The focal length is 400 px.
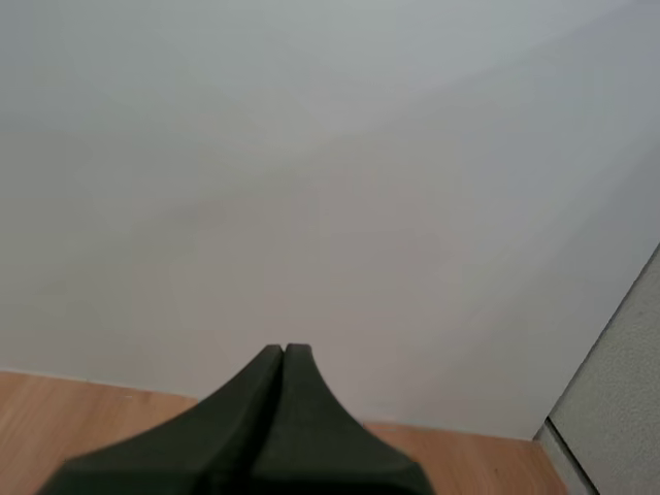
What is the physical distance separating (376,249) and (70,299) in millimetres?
329

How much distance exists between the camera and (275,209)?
0.39 metres

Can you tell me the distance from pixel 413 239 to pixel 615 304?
26.4 cm

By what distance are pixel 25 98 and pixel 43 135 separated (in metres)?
0.03

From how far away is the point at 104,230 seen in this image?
385 mm

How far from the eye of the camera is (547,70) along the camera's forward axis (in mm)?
343

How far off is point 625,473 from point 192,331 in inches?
19.91

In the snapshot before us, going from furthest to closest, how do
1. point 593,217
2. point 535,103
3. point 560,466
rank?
point 560,466
point 593,217
point 535,103

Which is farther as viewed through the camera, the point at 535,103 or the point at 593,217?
the point at 593,217

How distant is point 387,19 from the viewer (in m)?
0.32

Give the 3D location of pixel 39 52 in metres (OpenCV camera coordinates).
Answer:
(-0.229, -0.156, 0.310)

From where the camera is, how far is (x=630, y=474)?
1.417 feet

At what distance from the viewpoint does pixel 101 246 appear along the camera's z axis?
39.4 cm

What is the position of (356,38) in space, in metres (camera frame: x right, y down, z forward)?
(0.019, -0.173, 0.322)

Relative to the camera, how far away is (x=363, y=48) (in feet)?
1.07

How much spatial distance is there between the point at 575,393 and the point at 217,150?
52.5 cm

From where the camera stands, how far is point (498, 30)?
0.33 metres

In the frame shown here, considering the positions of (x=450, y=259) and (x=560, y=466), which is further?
(x=560, y=466)

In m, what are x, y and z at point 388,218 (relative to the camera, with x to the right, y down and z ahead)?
(0.055, -0.033, 0.396)

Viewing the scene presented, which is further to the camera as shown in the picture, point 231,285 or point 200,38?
point 231,285

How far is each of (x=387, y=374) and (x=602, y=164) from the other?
12.96 inches

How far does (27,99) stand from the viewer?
32.6 cm

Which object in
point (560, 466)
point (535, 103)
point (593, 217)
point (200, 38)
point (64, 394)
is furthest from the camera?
point (560, 466)
